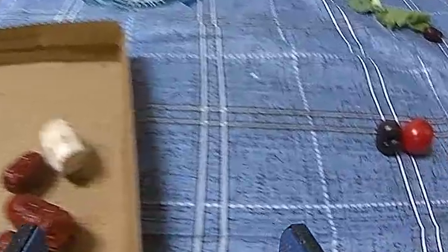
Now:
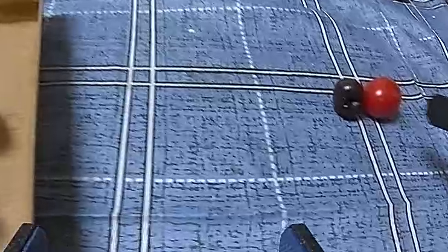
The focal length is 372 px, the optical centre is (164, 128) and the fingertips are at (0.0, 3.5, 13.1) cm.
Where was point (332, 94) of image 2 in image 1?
[375, 134]
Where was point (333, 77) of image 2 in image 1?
[376, 117]
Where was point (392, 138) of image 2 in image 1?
[425, 171]
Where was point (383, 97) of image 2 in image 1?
[418, 136]
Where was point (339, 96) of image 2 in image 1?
[380, 135]
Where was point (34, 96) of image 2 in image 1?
[123, 131]
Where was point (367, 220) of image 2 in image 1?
[402, 241]
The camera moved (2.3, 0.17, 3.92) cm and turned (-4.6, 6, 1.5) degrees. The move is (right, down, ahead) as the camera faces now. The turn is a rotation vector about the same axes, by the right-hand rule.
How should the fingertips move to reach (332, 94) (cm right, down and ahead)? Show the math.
In image 1: (375, 134)
Lens distortion: too large to triangulate
Depth ≈ 24.7 cm
Right of the camera ≈ 12.1 cm
Down from the camera ≈ -2.5 cm
From the fingertips = (right, down, depth) − fingertips = (12.1, -2.5, 24.7) − (0.0, 3.5, 13.1) = (12.1, -6.0, 11.6) cm
Between the fingers? no
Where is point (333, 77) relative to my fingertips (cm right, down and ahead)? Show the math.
In image 1: (376, 117)
Lens distortion: too large to triangulate
Depth ≈ 25.8 cm
Right of the camera ≈ 12.7 cm
Down from the camera ≈ -3.9 cm
From the fingertips = (right, down, depth) − fingertips = (12.7, -3.9, 25.8) − (0.0, 3.5, 13.1) = (12.7, -7.4, 12.7) cm
Between the fingers? no
